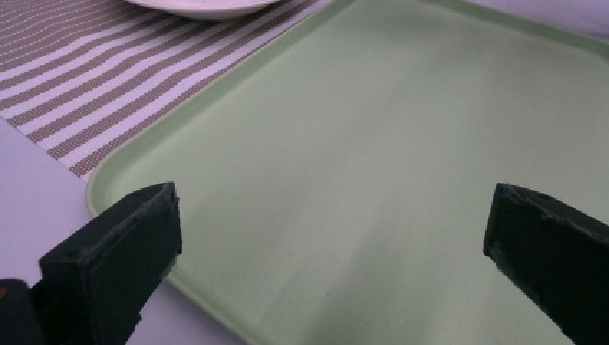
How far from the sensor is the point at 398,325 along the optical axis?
0.14m

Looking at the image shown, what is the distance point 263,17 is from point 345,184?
213 mm

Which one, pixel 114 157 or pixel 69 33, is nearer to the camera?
pixel 114 157

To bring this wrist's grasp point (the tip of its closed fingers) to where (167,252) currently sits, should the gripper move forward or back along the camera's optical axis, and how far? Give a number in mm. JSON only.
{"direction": "back", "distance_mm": 34}

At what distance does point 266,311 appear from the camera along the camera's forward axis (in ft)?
0.45

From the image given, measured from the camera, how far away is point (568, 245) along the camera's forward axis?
6.4 centimetres

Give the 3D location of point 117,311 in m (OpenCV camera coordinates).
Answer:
(-0.036, 0.027, 0.060)

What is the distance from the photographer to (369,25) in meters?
0.30

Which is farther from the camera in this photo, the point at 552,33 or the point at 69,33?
the point at 552,33

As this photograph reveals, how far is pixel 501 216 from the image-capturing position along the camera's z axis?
8.1 cm

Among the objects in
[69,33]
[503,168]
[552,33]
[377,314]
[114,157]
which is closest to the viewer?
[377,314]

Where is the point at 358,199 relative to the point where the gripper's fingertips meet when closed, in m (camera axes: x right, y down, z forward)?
(0.021, 0.009, 0.066)

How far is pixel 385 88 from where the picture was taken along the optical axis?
0.24 metres

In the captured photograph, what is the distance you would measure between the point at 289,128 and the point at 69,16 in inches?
9.94

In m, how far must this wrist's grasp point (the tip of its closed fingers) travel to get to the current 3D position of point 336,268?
0.06

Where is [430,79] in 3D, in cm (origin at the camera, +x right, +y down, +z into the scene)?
(10.5, -7.6, 25.5)

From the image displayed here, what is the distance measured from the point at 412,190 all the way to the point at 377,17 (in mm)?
212

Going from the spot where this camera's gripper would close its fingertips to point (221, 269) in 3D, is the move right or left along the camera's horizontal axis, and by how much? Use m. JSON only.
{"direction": "left", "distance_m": 0.050}

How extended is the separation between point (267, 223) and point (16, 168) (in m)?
0.15

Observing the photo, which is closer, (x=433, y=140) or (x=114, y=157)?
(x=114, y=157)

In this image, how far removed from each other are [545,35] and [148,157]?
374 mm

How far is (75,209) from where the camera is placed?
6.60 inches

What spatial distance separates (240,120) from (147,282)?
155mm

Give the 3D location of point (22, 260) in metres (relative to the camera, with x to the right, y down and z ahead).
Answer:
(-0.135, 0.043, 0.149)

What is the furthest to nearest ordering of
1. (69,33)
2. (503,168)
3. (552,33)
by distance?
1. (552,33)
2. (69,33)
3. (503,168)

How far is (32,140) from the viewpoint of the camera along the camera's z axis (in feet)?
0.65

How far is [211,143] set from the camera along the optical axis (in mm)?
198
